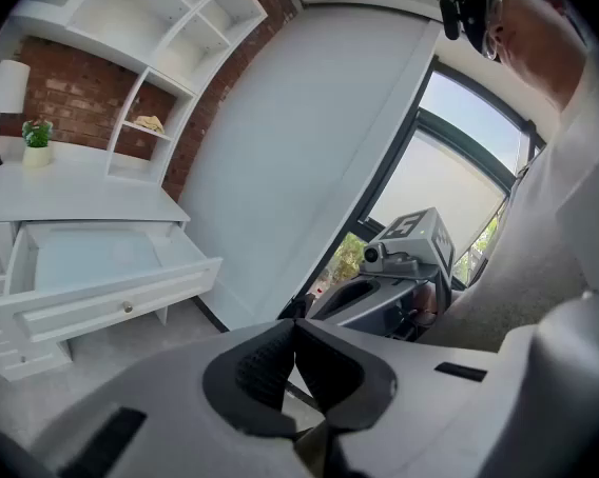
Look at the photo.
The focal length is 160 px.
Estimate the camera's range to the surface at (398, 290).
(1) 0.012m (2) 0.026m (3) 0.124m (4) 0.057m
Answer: (3) 0.124m
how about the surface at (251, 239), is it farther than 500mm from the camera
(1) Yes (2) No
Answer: (1) Yes
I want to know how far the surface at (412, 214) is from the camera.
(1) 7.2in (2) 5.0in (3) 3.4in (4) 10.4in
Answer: (1) 7.2in
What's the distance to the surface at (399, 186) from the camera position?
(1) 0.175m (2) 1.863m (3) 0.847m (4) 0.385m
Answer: (3) 0.847m
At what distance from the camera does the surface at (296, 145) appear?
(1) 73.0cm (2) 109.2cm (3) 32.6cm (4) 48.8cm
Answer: (1) 73.0cm
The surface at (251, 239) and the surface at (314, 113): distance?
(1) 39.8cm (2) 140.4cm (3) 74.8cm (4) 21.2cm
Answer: (3) 74.8cm
